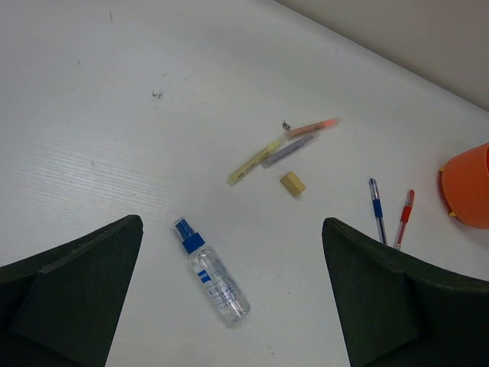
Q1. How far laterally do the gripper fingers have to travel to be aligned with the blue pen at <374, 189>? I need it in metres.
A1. 0.223 metres to the right to line up with the blue pen at <374, 189>.

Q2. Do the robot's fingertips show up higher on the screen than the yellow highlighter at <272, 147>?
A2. No.

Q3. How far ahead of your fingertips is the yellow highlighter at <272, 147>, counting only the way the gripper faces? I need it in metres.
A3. Approx. 0.244 metres.

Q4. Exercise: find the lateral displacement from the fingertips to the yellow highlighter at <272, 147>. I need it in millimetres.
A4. Probably 49 millimetres to the right.

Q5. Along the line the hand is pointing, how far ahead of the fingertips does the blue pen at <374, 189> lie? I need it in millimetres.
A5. Looks like 229 millimetres.

